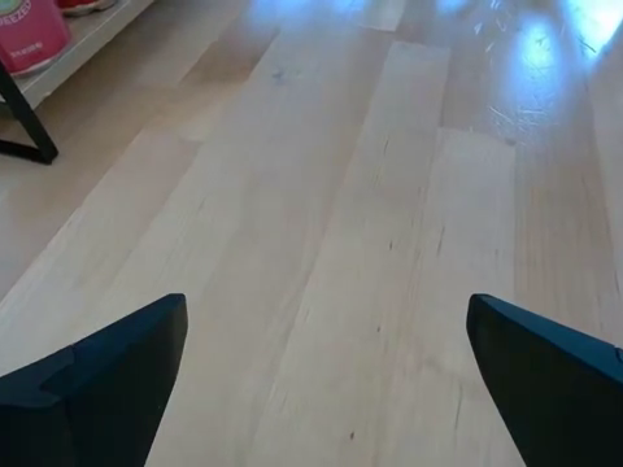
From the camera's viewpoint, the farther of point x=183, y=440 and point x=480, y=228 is point x=480, y=228.
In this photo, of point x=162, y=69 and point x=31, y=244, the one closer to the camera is point x=31, y=244.
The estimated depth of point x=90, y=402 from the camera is 6 centimetres.
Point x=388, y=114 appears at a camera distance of 28 centimetres.
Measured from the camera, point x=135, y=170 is 25 centimetres away.
